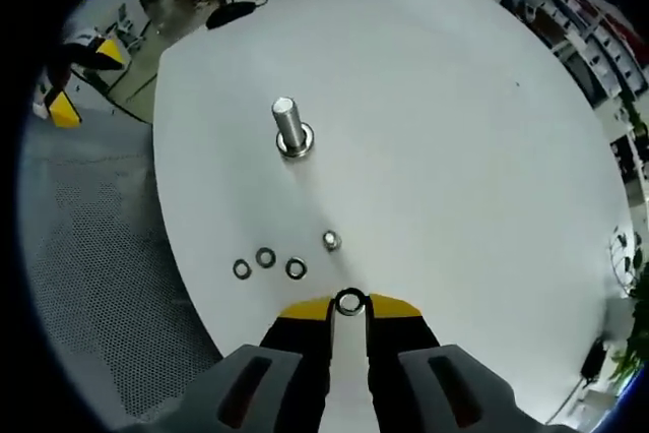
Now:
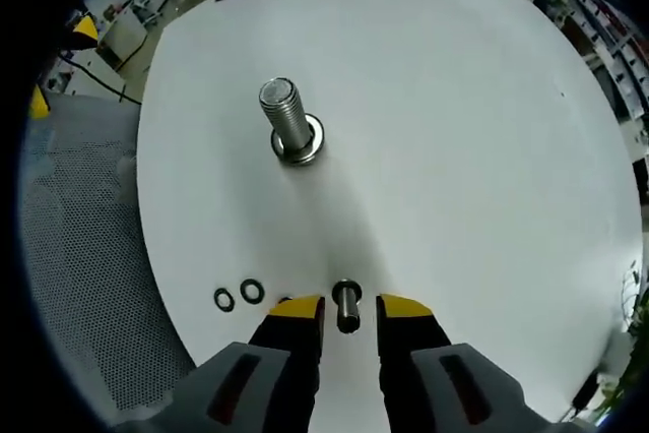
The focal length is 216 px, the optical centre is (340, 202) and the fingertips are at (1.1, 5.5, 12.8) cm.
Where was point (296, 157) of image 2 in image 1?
[293, 152]
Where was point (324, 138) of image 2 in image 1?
[313, 139]
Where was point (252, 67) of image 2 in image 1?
[250, 85]
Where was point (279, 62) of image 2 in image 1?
[273, 79]
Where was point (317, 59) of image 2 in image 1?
[303, 77]
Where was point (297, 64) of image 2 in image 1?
[287, 80]
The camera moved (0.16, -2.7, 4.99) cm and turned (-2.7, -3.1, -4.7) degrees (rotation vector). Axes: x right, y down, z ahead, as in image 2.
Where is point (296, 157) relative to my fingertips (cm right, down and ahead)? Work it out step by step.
In image 1: (293, 152)
Lens distortion: too large to triangulate
Depth ≈ 13.6 cm
Right of the camera ≈ -2.9 cm
Down from the camera ≈ -3.0 cm
From the fingertips = (right, down, depth) − fingertips = (-2.9, -3.0, 13.6) − (1.1, 5.5, 12.8) = (-4.0, -8.5, 0.8) cm
Is that point where the fingertips would close? no
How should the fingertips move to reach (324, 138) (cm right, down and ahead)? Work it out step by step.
In image 1: (313, 139)
Lens distortion: too large to triangulate
Depth ≈ 14.0 cm
Right of the camera ≈ -1.1 cm
Down from the camera ≈ -4.3 cm
From the fingertips = (right, down, depth) − fingertips = (-1.1, -4.3, 14.0) − (1.1, 5.5, 12.8) = (-2.2, -9.8, 1.2) cm
Is that point where the fingertips would close? no
